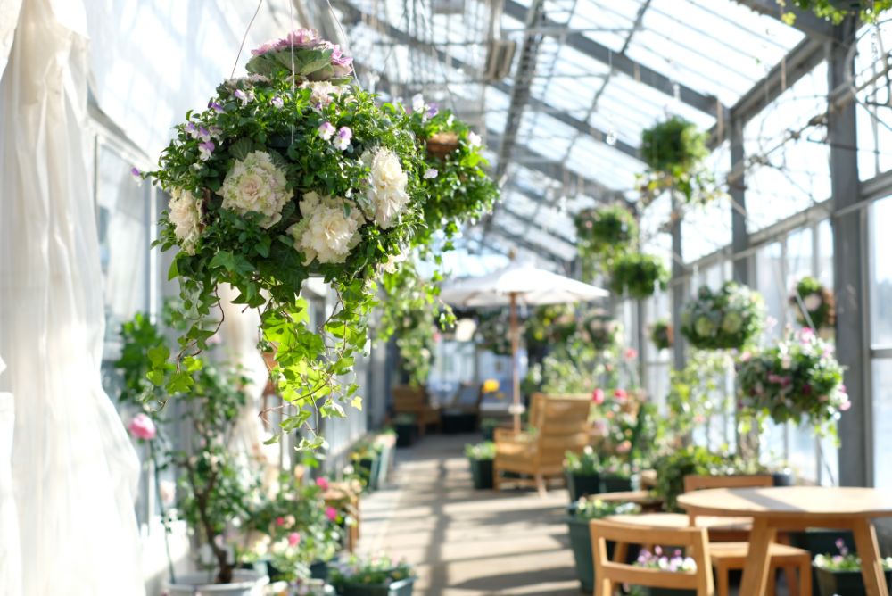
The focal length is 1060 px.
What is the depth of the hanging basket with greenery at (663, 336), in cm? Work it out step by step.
Opposite edges: (661, 319), (660, 350)
True size ≈ 35.0 cm
Size in the image = √((661 − 660)² + (350 − 319)²) = 31 px
Depth = focal length × true size ÷ size in the image = 1060 × 35.0 ÷ 31 = 1196.8 cm
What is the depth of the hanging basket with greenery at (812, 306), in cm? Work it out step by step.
Opposite edges: (814, 277), (814, 330)
True size ≈ 32.6 cm
Size in the image = 330 − 277 = 53 px
Depth = focal length × true size ÷ size in the image = 1060 × 32.6 ÷ 53 = 652.0 cm
